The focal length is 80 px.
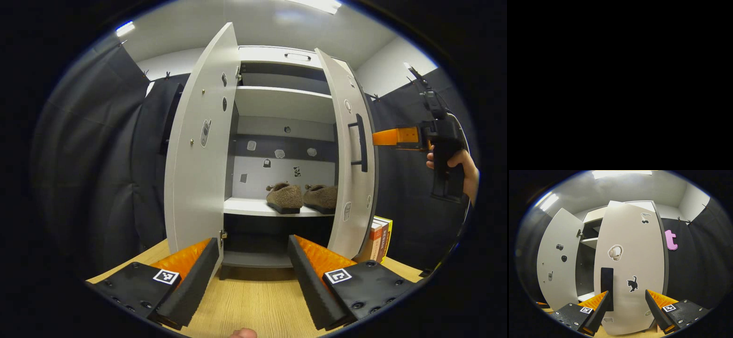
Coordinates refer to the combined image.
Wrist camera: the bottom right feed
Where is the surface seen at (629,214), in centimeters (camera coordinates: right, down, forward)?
(3.7, -20.8, 29.9)

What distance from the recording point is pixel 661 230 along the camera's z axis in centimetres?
29.0

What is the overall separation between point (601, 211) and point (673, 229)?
2.680ft

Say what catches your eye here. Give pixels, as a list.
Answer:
- black handle (607, 282)

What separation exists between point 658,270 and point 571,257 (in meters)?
0.480

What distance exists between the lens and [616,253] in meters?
0.258

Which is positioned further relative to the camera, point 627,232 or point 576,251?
point 576,251

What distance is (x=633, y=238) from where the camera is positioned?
0.899 ft

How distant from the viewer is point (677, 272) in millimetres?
563

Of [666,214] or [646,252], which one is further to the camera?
[666,214]

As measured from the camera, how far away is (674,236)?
0.672 m

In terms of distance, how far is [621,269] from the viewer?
249mm

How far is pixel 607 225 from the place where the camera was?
0.907 ft

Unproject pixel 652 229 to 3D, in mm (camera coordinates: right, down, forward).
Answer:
(134, -125, 291)

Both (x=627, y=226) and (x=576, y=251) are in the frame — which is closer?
(x=627, y=226)

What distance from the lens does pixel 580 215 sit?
1.963 m

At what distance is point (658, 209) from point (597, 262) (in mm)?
1941

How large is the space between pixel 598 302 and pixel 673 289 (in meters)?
0.760
